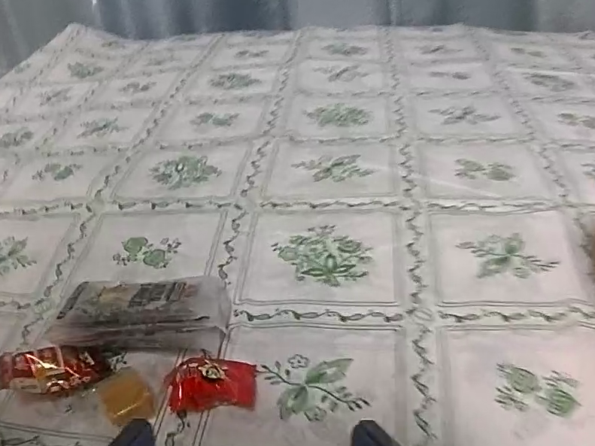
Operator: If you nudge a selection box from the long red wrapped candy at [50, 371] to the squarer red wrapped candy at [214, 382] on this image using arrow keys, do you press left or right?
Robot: Right
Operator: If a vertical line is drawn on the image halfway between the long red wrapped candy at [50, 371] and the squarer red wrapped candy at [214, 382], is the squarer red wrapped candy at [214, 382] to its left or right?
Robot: Right
